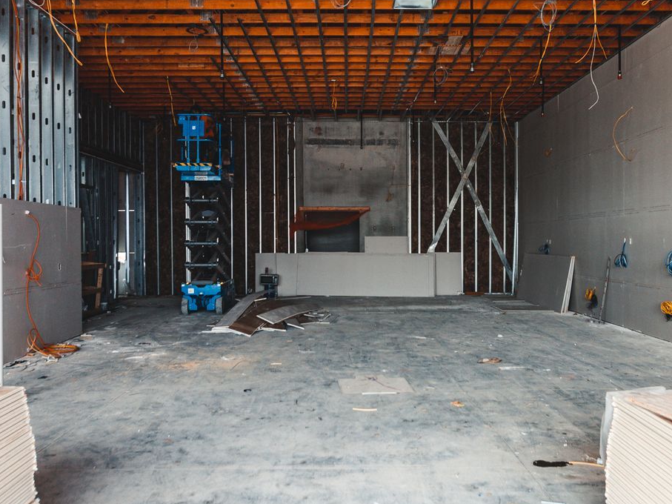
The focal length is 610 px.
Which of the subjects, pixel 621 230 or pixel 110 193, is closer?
pixel 621 230

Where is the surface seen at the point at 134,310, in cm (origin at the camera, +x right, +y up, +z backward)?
(-341, -93, -1069)

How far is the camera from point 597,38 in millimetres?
7985

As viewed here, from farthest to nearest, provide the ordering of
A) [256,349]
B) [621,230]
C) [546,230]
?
[546,230]
[621,230]
[256,349]

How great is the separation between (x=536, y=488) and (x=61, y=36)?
7.15 meters

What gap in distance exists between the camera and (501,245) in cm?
1376

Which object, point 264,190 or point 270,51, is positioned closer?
point 270,51

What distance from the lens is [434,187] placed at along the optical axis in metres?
13.6

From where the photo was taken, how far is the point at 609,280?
28.6 feet

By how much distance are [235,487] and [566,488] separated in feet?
5.28

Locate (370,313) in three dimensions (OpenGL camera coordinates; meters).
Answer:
(0.56, -0.92, -9.90)

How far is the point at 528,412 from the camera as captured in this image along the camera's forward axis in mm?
4340

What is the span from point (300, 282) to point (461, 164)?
458cm

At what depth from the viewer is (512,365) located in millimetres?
5913

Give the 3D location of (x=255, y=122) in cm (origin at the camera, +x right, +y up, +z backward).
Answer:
(-176, 292, -1344)

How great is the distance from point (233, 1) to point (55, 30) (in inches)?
88.9

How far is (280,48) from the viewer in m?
8.66

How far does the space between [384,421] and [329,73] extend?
23.2 feet

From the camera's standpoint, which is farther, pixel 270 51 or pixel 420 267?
pixel 420 267

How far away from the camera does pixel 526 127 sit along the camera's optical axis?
1281 centimetres

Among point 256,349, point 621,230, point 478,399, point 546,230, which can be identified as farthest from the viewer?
point 546,230

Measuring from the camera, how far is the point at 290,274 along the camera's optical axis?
12443 mm

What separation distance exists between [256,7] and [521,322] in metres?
5.56
